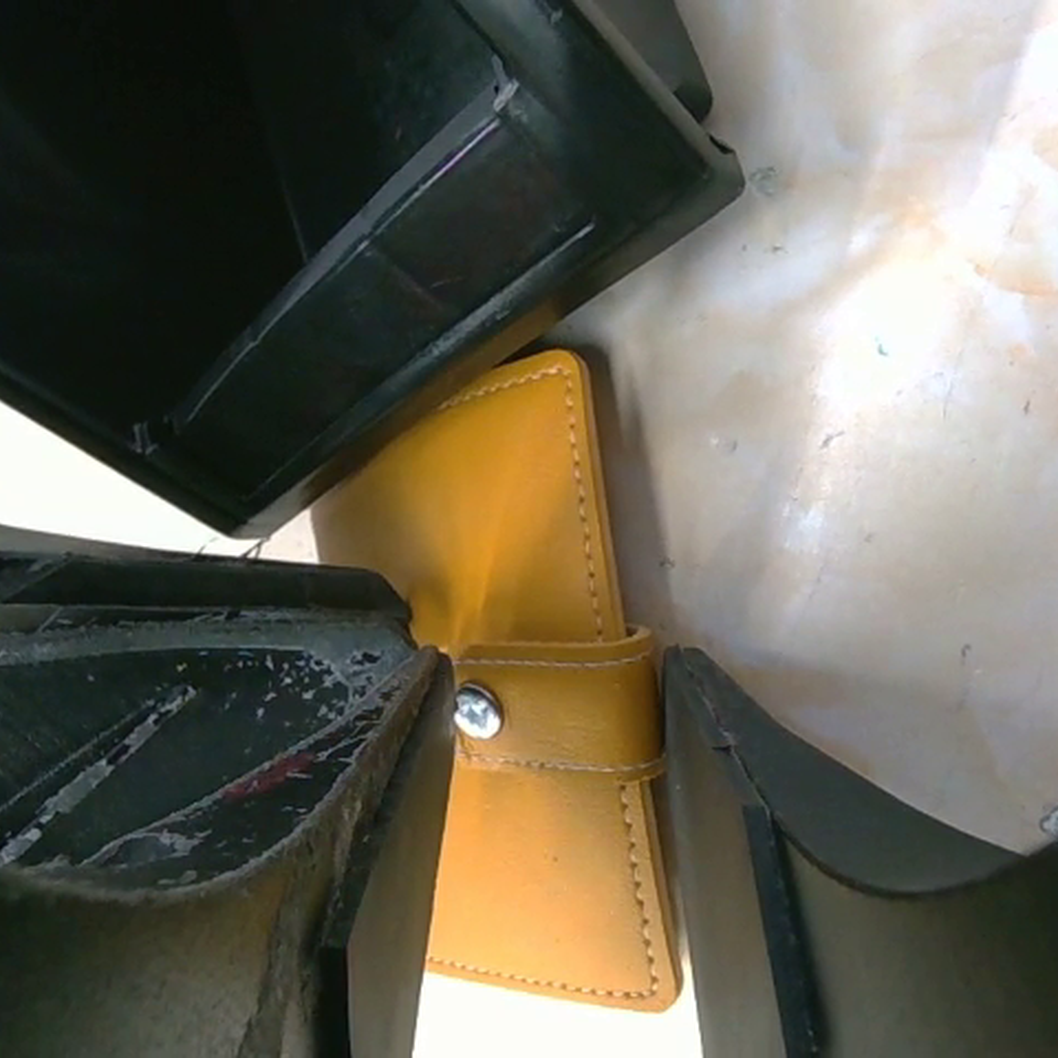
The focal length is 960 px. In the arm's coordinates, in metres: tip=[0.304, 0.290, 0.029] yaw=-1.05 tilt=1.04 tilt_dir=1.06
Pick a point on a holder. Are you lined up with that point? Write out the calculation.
Holder: pixel (503, 510)
Where the gripper would land, going straight down: (563, 666)
Error right in the image ≈ -0.013 m
Error up in the image ≈ 0.025 m
Image right, in the arm's axes = (cos(yaw), sin(yaw)) = (cos(-1.05), sin(-1.05)) = (0.498, -0.867)
Image up, in the arm's axes = (-sin(yaw), cos(yaw)) = (0.867, 0.498)
Move = error right × image right + error up × image up = -0.013 × (0.498, -0.867) + 0.025 × (0.867, 0.498) = (0.015, 0.024) m
New position = tip + move = (0.304, 0.290) + (0.015, 0.024) = (0.319, 0.314) m
Distance to move = √(0.015² + 0.024²) = 0.028 m
Lined up (within 0.02 m)? 0.028 ≥ 0.02, so no
